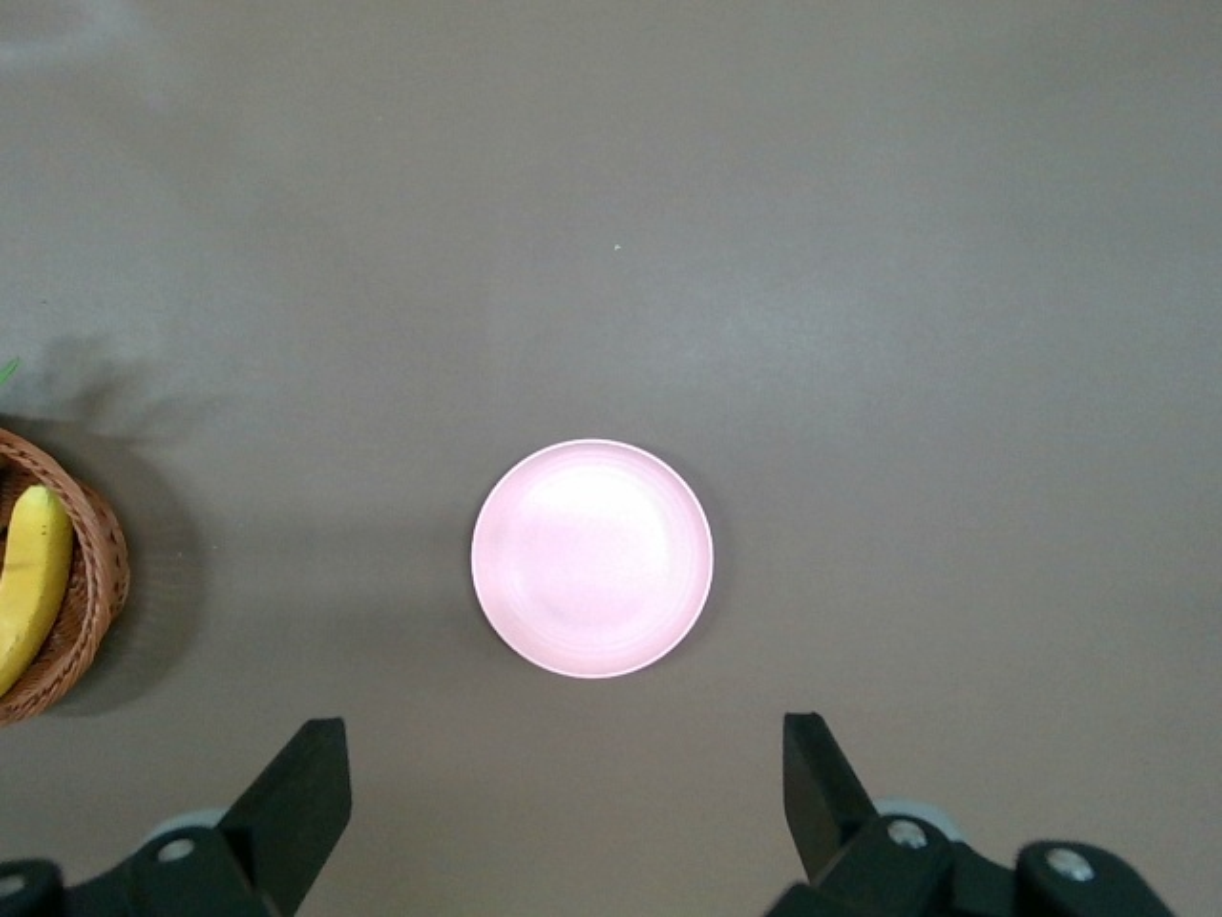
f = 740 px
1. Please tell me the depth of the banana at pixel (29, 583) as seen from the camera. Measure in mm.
574 mm.
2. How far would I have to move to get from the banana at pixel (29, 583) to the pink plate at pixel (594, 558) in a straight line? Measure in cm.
44.5 cm.
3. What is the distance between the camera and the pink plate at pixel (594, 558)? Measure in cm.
61.7 cm.
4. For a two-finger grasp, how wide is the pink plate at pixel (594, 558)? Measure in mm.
198 mm.
